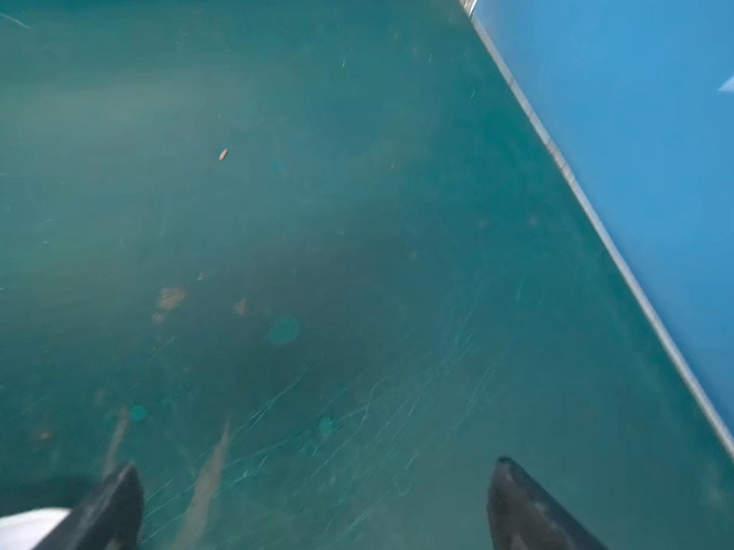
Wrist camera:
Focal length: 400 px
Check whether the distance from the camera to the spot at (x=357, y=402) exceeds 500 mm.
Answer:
No.
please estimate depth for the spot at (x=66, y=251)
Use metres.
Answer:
Maybe 0.211 m.
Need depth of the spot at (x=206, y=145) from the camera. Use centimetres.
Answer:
Its depth is about 26.6 cm.
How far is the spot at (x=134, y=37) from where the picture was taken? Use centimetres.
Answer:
28.8 cm, roughly.
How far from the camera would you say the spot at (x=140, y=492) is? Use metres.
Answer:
Around 0.092 m.
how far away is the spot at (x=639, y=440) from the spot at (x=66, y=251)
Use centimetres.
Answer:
35.5 cm
